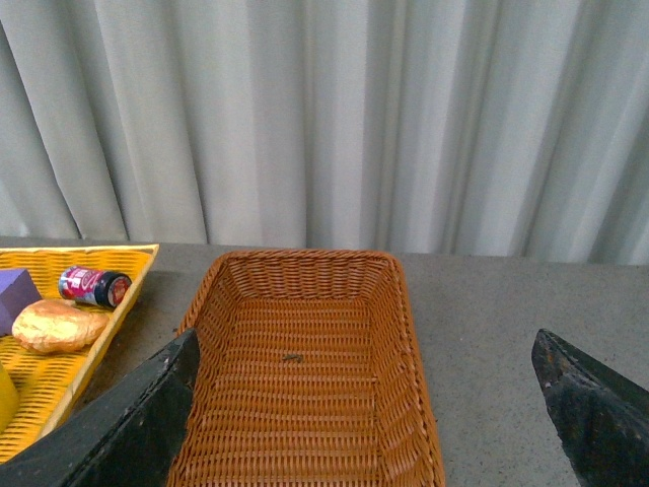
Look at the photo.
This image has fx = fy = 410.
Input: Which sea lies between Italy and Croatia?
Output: The Adriatic Sea lies between Italy and Croatia.
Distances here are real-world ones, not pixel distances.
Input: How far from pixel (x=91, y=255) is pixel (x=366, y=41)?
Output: 47.6 cm or so.
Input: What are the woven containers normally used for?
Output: Holding or carrying things
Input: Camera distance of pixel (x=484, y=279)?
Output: I'd estimate 61.7 cm.
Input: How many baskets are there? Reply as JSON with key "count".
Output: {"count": 2}
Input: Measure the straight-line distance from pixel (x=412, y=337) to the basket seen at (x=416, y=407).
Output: They're about 8.2 cm apart.
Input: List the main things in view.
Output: Brown basket, yellow basket with items, grey curtain, grey tabletop, black gripper fingers
